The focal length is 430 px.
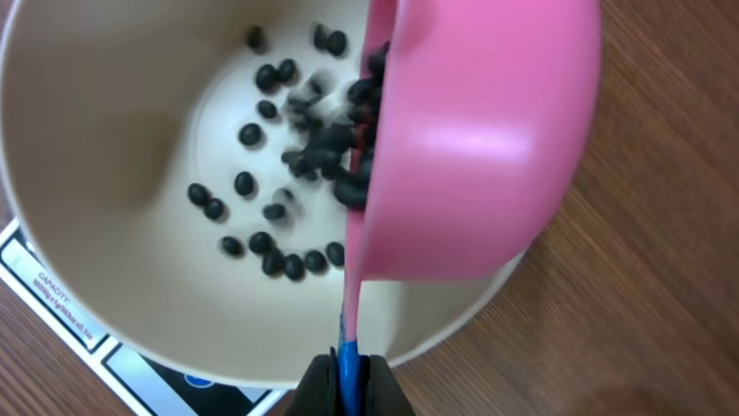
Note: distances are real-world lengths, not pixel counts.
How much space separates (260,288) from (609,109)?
0.21 meters

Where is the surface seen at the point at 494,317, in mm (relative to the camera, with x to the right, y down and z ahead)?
(67, 59, 233)

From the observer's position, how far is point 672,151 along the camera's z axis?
247mm

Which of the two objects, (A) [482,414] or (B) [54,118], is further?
(A) [482,414]

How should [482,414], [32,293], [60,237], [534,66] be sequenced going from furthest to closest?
[482,414] > [32,293] > [60,237] > [534,66]

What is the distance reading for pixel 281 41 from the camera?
189 millimetres

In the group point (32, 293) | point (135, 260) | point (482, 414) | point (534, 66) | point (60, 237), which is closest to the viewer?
point (534, 66)

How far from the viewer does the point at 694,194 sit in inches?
9.72

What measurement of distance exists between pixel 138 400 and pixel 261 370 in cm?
11.8

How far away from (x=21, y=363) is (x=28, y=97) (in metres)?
0.16

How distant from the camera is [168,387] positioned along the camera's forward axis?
199 millimetres

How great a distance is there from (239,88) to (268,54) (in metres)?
0.02

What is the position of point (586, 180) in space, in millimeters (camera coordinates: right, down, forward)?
(119, -15, 242)

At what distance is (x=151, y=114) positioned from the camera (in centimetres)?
17.7

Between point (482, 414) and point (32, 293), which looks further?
point (482, 414)

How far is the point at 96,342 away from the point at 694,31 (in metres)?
0.36

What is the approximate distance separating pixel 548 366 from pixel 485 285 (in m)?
0.14

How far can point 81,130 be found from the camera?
0.15 meters

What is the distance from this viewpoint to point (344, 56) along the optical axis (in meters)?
0.19

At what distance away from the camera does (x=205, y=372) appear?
0.389 feet

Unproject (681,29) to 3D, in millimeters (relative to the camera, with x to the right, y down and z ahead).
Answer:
(177, -101, 252)

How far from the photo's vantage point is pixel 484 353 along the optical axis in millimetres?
231
